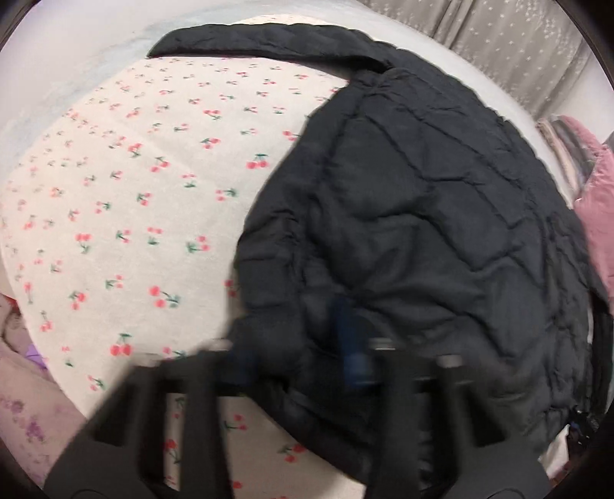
Where along the depth axis is the black puffy coat at (x=422, y=230), counting from the camera? Tell me briefly.
Estimated at 128 mm.
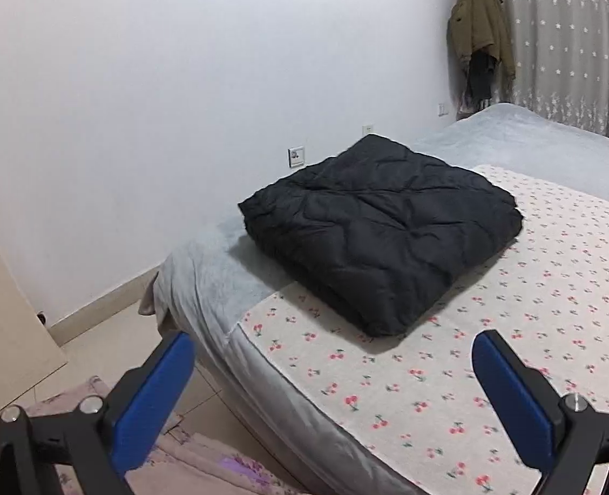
Where along the depth axis is the puffy jacket at (x=383, y=229), counting from the camera? Tell me briefly.
Estimated at 378 mm.
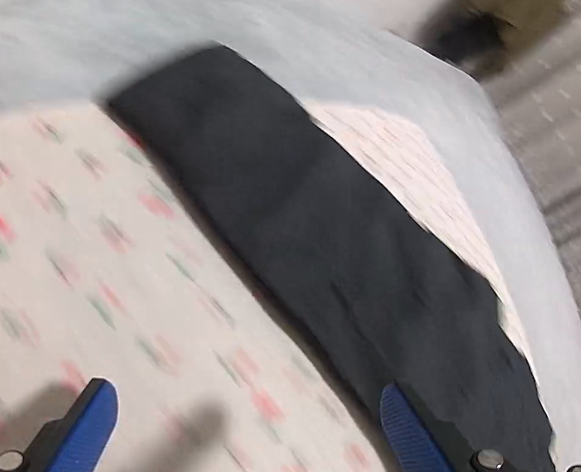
Where along the depth axis is the jacket at (x=298, y=206), counting from the camera? Tell me briefly.
Estimated at 213 mm.
